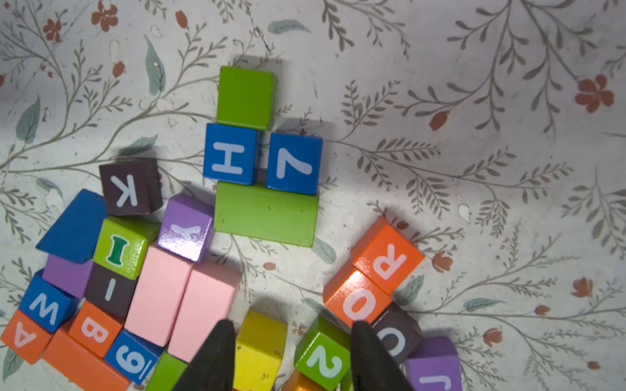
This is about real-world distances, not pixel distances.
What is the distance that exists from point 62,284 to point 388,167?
220 millimetres

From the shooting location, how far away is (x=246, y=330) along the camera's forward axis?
0.178 metres

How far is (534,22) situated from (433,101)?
0.061m

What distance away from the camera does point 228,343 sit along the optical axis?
87mm

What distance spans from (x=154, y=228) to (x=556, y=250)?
24.4 centimetres

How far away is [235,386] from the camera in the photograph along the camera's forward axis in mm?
173

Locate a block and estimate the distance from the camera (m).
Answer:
(25, 337), 0.189 m

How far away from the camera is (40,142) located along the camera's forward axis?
175 mm

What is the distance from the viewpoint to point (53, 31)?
16.0 cm

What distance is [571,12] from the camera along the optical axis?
15.4 cm

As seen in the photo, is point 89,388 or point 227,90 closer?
point 227,90

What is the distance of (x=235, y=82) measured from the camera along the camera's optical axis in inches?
5.94

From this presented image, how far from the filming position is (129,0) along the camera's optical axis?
0.512ft

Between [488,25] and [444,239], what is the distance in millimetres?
113

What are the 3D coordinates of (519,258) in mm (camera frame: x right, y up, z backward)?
(122, -34, -183)

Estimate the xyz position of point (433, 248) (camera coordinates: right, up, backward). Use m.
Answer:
(0.073, -0.030, -0.184)

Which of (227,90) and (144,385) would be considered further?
(144,385)
